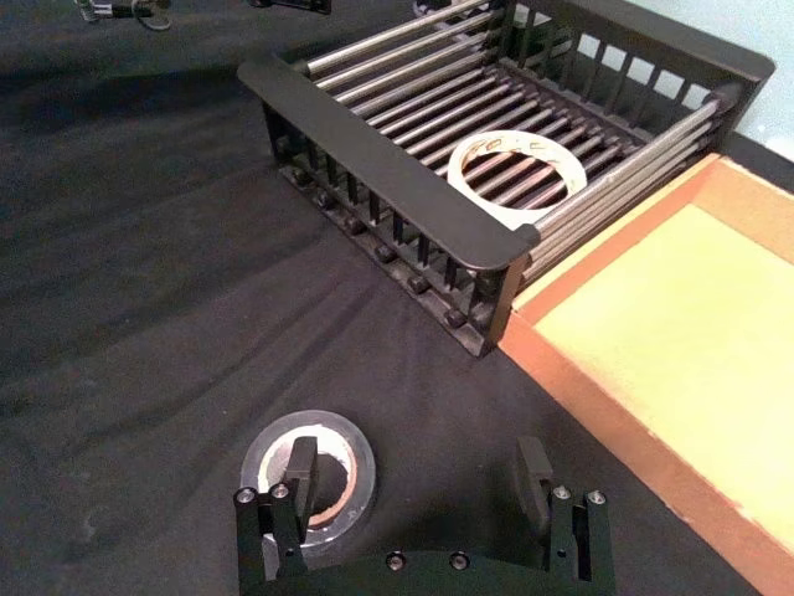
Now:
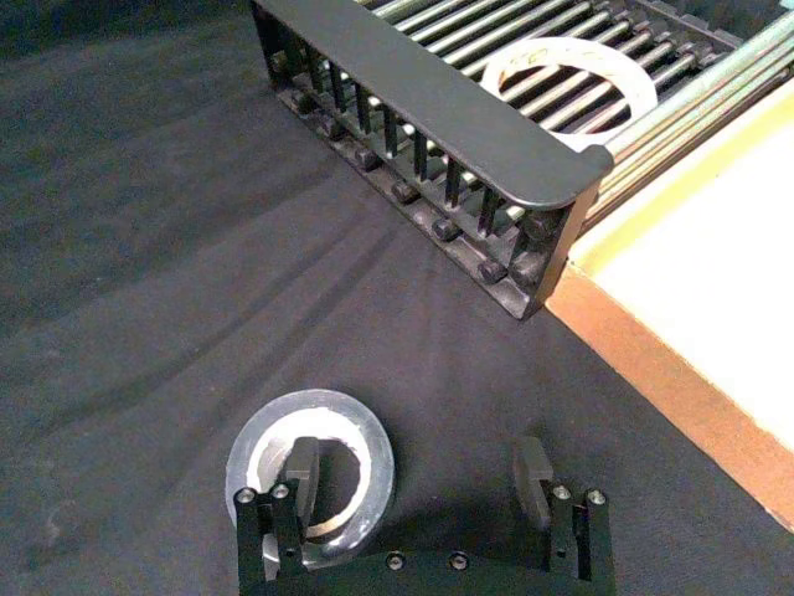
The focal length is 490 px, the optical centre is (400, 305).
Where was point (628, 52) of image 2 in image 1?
[567, 142]
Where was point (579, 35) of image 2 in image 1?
[529, 127]
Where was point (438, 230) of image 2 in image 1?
[412, 284]
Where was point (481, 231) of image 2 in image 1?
[446, 286]
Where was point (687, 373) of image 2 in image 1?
[602, 396]
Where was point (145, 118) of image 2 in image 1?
[166, 186]
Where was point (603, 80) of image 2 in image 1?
[546, 164]
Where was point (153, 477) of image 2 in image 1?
[175, 485]
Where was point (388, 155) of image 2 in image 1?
[372, 223]
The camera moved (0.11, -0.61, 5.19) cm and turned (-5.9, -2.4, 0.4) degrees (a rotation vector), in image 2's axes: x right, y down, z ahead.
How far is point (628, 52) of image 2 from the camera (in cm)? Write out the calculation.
Same point in image 1: (567, 142)
Lens distortion: small
Without the rotation = (567, 142) rotated by (5.9, 2.4, -0.4) degrees = (596, 79)
Disparity in x = 596 − 628 = -32 px
Pixels from centre = 596 − 400 = 196 px
Depth = (focal length × move right − pixels from centre × move ahead) ÷ disparity = (490 × 0.11 − 196 × 5.19) ÷ (-32) = (53.9 − 1017.24) ÷ (-32) = -963.34 ÷ (-32) = 30.1 cm
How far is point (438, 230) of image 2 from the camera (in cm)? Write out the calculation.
Same point in image 1: (412, 284)
Lens distortion: small
Without the rotation = (412, 284) rotated by (5.9, 2.4, -0.4) degrees = (432, 233)
Disparity in x = 432 − 438 = -6 px, too small to triangulate
Depth ≈ 23.5 cm
